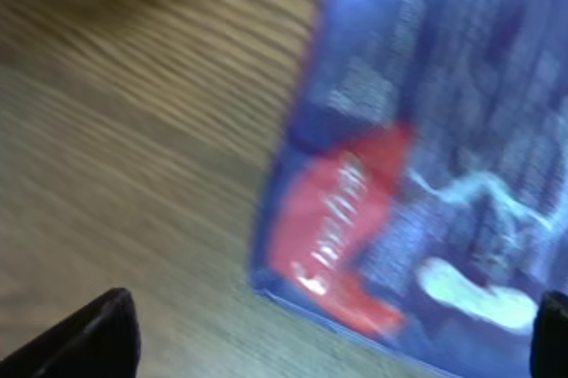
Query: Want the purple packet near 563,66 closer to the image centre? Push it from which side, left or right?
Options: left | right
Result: right
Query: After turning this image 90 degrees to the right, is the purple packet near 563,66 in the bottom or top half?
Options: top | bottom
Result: bottom
